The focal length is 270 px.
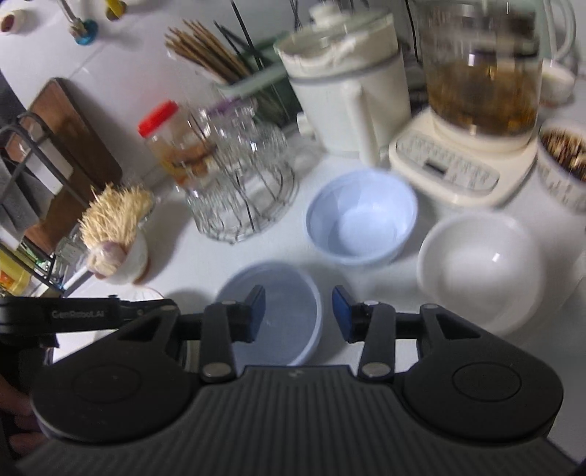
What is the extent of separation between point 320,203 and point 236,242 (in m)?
0.14

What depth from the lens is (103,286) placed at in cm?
44.6

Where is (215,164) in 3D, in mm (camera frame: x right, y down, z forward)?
(-99, -72, 314)

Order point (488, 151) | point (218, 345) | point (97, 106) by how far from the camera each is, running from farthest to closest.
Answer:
1. point (97, 106)
2. point (488, 151)
3. point (218, 345)

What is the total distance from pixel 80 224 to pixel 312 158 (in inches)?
21.35

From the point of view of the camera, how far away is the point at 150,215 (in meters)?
0.52

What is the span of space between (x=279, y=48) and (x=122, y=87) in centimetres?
34.9

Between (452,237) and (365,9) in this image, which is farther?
(365,9)

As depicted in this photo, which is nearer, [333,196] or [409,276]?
[409,276]

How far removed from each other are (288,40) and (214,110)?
15.9cm

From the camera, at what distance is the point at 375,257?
0.23 metres

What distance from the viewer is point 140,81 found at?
0.43 meters

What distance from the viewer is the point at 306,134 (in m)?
0.43

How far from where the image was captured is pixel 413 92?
0.44m

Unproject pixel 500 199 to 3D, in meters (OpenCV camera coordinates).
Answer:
(0.213, -0.026, 0.225)

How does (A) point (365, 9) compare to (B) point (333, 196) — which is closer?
(B) point (333, 196)

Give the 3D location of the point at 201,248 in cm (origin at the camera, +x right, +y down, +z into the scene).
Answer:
(-14.5, 3.7, 39.3)

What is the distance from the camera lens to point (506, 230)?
196mm

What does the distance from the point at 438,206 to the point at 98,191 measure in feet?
1.98

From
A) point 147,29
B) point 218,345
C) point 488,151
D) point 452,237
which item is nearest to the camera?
point 218,345

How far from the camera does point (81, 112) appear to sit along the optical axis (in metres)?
0.39

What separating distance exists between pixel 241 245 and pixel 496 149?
34.9 centimetres

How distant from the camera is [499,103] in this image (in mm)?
204
